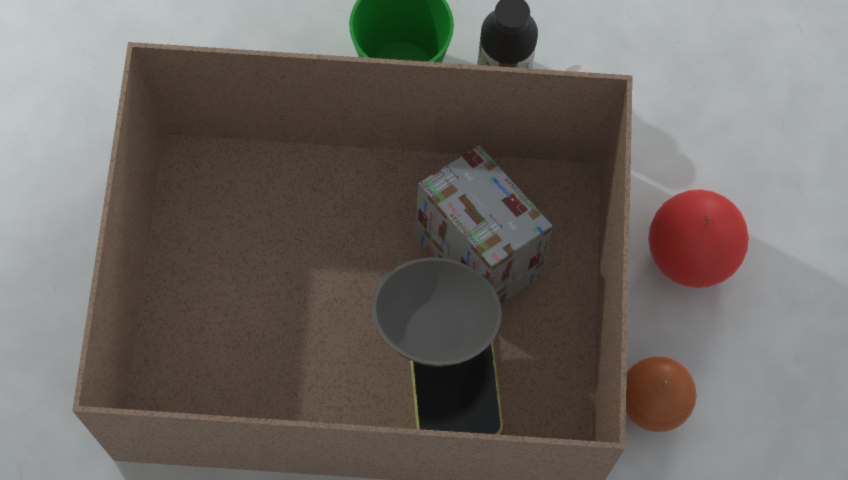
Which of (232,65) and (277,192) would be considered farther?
(277,192)

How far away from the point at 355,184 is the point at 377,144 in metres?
0.041

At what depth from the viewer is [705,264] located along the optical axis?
4.109 ft

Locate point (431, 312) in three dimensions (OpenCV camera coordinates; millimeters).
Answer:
(6, 59, 1236)

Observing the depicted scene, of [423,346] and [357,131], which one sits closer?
[423,346]

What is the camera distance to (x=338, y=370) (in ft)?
4.199

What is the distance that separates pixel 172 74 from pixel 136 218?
0.407ft

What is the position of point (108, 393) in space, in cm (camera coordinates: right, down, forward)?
(-24.9, 12.1, 119.5)

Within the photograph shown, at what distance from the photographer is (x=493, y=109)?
1261 mm

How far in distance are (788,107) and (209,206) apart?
530 mm

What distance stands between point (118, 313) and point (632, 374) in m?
0.419

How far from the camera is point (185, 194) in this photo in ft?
4.375

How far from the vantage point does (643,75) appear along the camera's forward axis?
4.543ft

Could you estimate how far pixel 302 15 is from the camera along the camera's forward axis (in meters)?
1.401

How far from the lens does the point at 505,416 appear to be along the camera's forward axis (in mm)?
1268

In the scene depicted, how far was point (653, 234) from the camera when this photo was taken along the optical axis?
127.7 cm

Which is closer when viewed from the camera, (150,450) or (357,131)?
(150,450)
